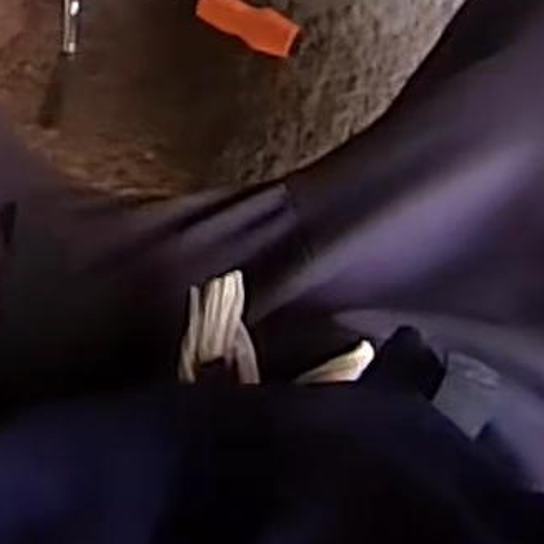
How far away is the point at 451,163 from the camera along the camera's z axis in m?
0.648

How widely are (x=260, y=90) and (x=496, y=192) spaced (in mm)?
355

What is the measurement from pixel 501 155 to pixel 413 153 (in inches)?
2.00

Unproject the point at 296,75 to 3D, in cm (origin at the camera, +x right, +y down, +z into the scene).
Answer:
(2.1, -16.3, 95.2)

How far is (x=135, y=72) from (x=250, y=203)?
37.3 centimetres

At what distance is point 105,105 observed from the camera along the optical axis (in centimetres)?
95.5

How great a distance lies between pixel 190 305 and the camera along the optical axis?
0.570 metres

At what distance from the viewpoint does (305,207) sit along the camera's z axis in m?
0.624

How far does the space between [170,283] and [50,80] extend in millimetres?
415

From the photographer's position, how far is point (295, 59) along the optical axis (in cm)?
94.7

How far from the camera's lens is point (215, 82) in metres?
0.952

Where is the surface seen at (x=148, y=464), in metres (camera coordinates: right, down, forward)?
(-0.042, 0.066, 0.412)

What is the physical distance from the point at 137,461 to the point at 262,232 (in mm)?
219

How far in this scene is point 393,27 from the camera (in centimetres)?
94.8

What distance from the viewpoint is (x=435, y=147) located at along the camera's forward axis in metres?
0.652

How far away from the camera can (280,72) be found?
950 millimetres

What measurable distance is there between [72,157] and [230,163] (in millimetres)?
132

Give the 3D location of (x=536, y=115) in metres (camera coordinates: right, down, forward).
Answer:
(0.154, -0.091, 0.662)
